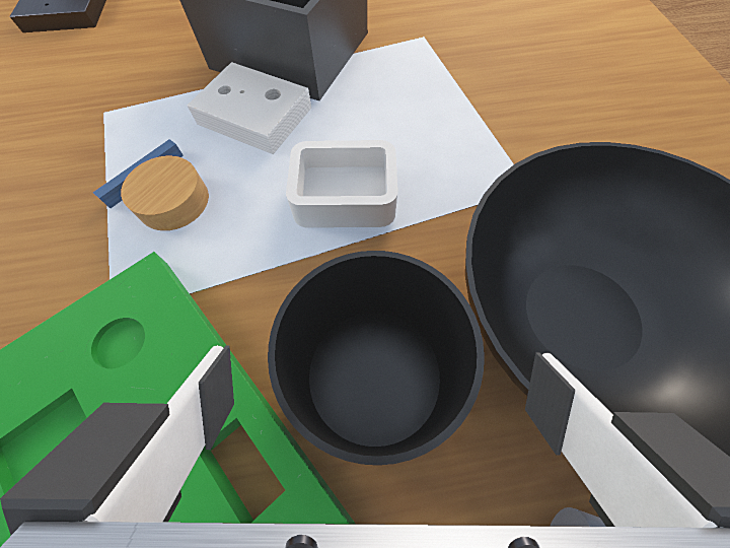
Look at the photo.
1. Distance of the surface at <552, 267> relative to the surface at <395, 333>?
Roughly 12 centimetres
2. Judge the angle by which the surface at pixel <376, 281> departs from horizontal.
Roughly 88°
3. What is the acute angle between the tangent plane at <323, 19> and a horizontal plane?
Roughly 90°
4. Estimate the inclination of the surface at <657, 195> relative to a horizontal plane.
Roughly 67°
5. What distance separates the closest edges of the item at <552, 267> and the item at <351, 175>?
Roughly 6 centimetres
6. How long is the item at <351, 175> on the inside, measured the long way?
Roughly 6 centimetres
